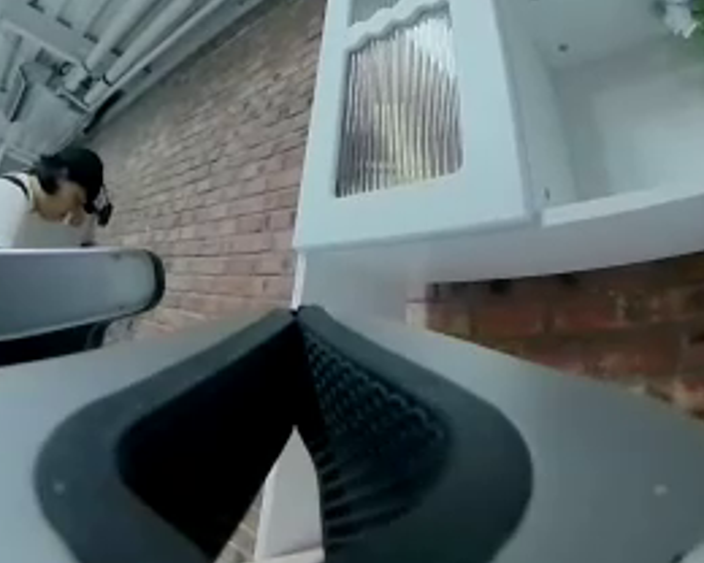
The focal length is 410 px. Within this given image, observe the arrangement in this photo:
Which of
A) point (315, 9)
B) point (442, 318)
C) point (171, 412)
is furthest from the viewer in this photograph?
point (315, 9)

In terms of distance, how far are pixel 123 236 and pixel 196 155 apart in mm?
606

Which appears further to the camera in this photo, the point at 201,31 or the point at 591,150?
the point at 201,31

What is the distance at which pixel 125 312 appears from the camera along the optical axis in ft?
0.45

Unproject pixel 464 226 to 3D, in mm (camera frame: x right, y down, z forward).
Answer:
(105, -48, 382)

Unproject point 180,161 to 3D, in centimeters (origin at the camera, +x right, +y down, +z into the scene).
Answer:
(-71.3, -46.3, 155.4)

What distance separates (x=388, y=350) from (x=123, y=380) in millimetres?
57

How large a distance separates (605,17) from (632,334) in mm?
435

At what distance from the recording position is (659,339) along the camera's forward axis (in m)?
0.52

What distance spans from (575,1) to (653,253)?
339mm

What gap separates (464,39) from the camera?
397 mm

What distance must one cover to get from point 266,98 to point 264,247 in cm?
53.6

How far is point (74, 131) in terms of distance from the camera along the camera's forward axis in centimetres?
289.6

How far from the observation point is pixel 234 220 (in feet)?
3.91

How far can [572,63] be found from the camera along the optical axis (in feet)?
1.80

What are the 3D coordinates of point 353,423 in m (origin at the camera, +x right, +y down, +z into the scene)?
(0.001, 0.033, 0.101)

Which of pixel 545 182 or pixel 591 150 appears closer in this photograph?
pixel 545 182

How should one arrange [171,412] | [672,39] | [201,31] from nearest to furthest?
[171,412] < [672,39] < [201,31]

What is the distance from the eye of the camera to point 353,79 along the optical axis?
53.0 cm

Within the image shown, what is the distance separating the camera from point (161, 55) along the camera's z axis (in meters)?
1.85

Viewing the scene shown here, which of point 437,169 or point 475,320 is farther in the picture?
point 475,320

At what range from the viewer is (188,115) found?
1.62 metres

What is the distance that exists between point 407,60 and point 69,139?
381.1cm
